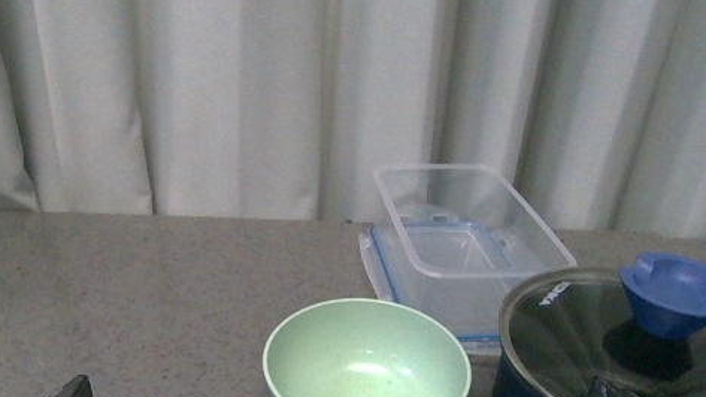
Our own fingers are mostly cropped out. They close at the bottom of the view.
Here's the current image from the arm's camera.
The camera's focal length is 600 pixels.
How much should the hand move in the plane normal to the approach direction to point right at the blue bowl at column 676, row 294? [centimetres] In gripper coordinates, pointing the fingers straight at the blue bowl at column 676, row 294 calls for a shift of 21.2cm right and 11.2cm down.
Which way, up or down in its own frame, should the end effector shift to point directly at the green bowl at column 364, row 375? In gripper coordinates, the vertical direction toward the green bowl at column 364, row 375 is down.
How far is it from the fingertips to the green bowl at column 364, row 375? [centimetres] The Euclidean distance from the gripper fingertips to the green bowl at column 364, row 375 is 36.0cm.
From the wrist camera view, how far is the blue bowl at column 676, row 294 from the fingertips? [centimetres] Distance from the claw tips to the blue bowl at column 676, row 294 is estimated at 31.0cm.
